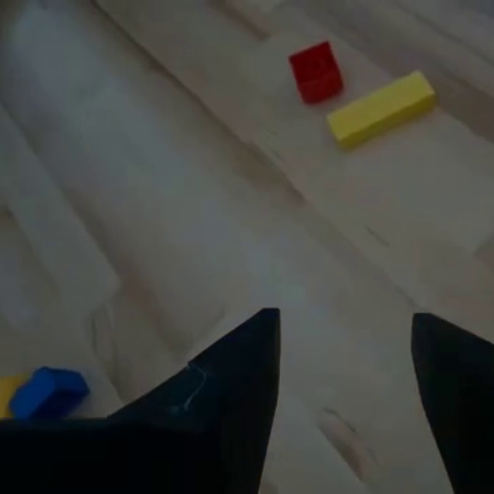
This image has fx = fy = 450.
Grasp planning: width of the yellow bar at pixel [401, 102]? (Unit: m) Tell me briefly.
Probably around 0.028 metres.
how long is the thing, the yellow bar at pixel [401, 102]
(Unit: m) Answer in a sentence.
It's about 0.072 metres long.
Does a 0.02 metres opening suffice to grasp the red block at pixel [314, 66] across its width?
nope
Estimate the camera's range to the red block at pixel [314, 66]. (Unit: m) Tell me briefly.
0.323 metres or so.
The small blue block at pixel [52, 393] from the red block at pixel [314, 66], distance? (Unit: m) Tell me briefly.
roughly 0.283 metres
